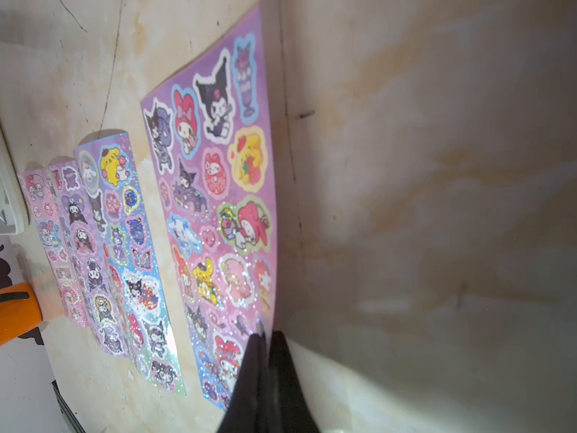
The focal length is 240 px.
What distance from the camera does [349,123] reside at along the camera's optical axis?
70mm

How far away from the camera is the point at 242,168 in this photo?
0.285 ft

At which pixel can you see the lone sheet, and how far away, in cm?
[219,209], 10.0 cm

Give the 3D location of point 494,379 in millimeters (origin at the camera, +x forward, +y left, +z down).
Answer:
(68, -51, 38)

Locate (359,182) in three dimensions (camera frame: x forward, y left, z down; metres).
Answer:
(0.072, -0.020, -0.009)

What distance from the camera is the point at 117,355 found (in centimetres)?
21.6

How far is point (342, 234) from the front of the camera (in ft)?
0.261

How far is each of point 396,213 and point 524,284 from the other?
29 mm

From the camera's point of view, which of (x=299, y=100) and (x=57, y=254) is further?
(x=57, y=254)

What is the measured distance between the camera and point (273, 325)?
4.15 inches

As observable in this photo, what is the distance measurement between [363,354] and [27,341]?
0.771 m

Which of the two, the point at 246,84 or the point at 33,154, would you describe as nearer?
the point at 246,84

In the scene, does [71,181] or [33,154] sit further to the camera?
[33,154]

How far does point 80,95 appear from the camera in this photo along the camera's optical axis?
14.6 cm

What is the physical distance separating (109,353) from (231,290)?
0.204m

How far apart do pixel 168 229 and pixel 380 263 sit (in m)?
0.107

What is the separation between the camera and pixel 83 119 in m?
0.152

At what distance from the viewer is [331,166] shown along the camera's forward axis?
7.5 cm
